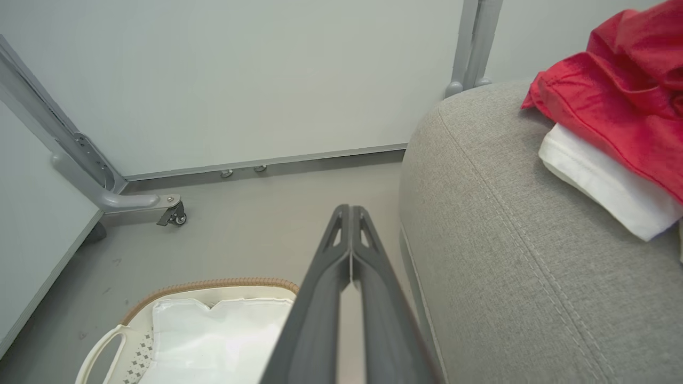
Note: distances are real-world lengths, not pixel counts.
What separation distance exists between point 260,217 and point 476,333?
57.7cm

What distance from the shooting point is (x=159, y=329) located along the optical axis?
402mm

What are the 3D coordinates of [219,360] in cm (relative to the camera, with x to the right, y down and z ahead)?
(-19.5, 27.2, 41.0)

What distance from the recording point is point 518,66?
0.591 metres

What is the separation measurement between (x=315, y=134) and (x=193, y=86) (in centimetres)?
30.1

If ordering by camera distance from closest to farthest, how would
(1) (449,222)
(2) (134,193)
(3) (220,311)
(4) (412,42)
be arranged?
(1) (449,222) → (3) (220,311) → (4) (412,42) → (2) (134,193)

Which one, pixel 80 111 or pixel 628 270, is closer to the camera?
pixel 628 270

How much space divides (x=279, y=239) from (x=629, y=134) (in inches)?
23.64

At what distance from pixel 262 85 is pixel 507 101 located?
1.626 ft

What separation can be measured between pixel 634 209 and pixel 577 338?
0.299 feet

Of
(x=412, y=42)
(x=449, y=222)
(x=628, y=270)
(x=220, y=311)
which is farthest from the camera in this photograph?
(x=412, y=42)

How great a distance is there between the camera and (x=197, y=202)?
76.2 centimetres

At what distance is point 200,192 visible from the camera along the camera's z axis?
79.4cm

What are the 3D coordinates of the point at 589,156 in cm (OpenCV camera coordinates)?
(18.1, -2.6, 18.4)

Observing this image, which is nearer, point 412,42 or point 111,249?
point 412,42

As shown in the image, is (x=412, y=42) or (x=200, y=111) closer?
(x=412, y=42)

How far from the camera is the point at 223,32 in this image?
51.7 centimetres

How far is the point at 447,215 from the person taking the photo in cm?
28.0

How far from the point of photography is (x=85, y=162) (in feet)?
2.182

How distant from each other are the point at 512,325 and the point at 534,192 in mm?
109

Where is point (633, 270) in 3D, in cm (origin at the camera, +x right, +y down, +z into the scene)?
(18.5, 5.0, 15.5)

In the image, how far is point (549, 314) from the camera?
0.563 ft

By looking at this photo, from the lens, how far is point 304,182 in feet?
2.542
